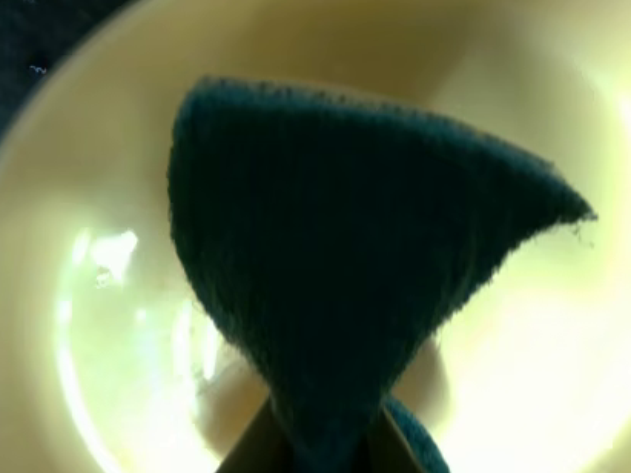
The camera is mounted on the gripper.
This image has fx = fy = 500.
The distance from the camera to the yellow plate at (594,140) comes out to 11.6 centimeters.
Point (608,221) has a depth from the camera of 12.2 centimeters.
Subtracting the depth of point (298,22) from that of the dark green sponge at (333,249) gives -2.2 centimeters.
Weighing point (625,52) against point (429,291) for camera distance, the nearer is point (429,291).
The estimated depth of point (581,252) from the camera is 12.3 centimeters.
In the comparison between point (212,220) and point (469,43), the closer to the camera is point (212,220).
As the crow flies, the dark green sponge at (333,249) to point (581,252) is 8.0 centimeters.
